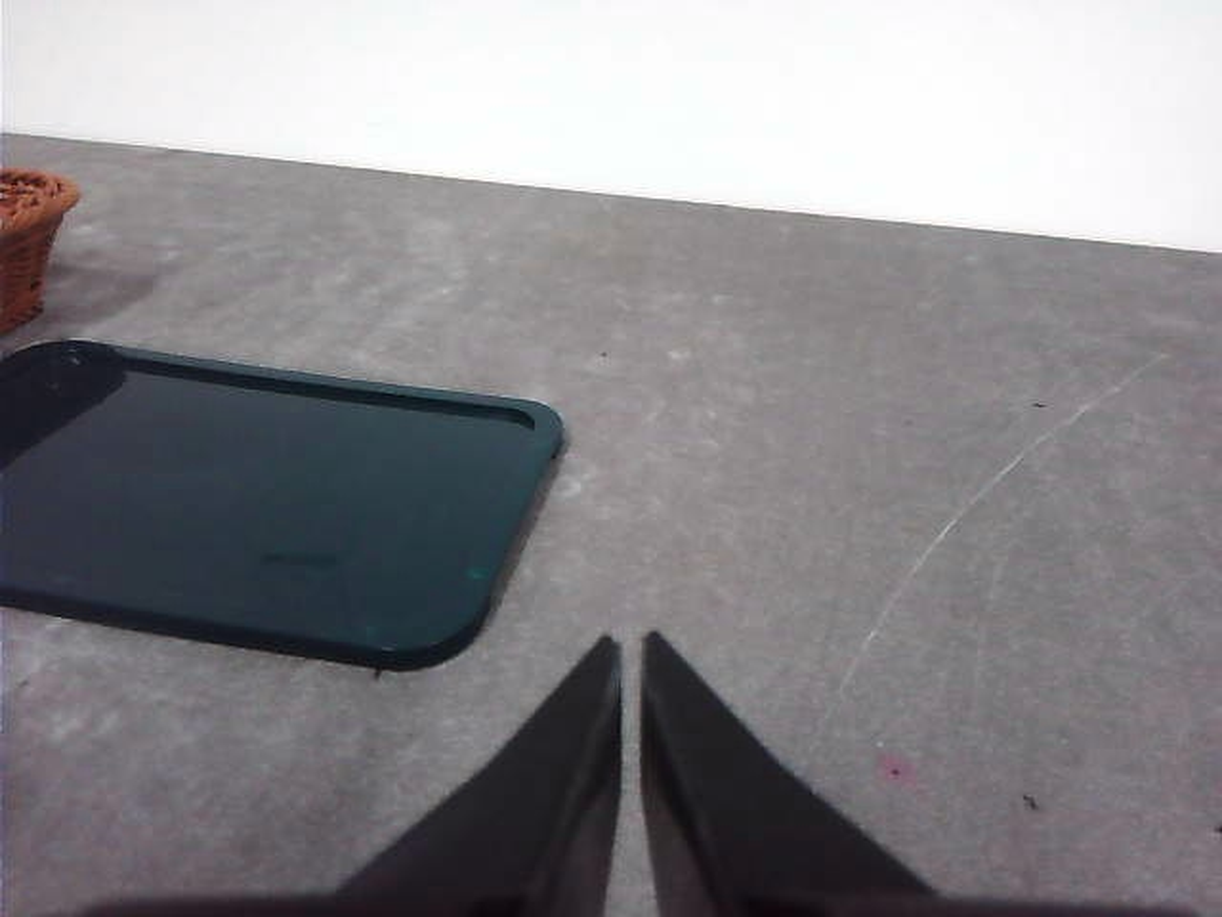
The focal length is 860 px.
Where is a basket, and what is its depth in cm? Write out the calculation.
Position in the image: (35, 199)
Opposite edges: (40, 172), (40, 310)
Size in pixels = 310 - 172 = 138 px
True size ~ 7.3 cm
Depth = focal length * true size / size in pixels = 860 * 7.3 / 138 = 45.5 cm
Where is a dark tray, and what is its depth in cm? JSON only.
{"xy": [302, 514], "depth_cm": 32.9}
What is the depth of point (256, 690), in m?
0.262
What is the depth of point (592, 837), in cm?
9.3
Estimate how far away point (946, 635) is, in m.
0.298
